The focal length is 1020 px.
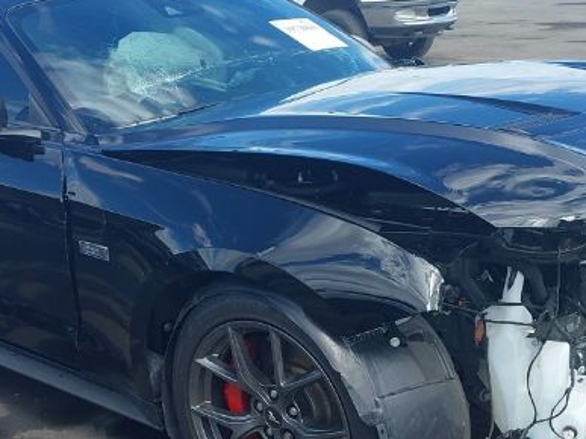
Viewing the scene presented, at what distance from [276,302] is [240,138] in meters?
0.57

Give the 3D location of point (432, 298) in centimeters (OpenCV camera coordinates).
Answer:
(37, 21, 269)

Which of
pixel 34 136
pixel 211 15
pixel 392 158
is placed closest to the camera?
pixel 392 158

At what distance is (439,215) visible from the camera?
2739 mm

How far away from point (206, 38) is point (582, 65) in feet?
4.93

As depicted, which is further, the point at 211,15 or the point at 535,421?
the point at 211,15

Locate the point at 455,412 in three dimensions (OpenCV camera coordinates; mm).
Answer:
(459, 547, 2881)

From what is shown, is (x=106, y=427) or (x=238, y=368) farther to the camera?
(x=106, y=427)

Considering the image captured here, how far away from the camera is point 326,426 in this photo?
9.86 ft

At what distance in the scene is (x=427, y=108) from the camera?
3.31m

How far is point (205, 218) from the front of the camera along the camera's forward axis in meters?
3.07

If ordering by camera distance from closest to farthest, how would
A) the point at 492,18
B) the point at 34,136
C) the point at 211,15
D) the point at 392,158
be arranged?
the point at 392,158 → the point at 34,136 → the point at 211,15 → the point at 492,18

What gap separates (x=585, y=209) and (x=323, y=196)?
0.71 m

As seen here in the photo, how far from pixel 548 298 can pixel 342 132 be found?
783mm

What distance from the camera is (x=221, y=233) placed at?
301 centimetres

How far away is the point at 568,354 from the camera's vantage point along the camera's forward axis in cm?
294

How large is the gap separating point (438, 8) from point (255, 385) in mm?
12741

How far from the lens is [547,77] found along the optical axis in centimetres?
377

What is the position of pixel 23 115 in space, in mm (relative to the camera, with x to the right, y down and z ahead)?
(-966, -371, 3649)

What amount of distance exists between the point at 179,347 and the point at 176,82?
1110 millimetres

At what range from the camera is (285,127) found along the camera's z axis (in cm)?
326

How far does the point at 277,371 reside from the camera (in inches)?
119

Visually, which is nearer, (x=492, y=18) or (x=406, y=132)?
(x=406, y=132)
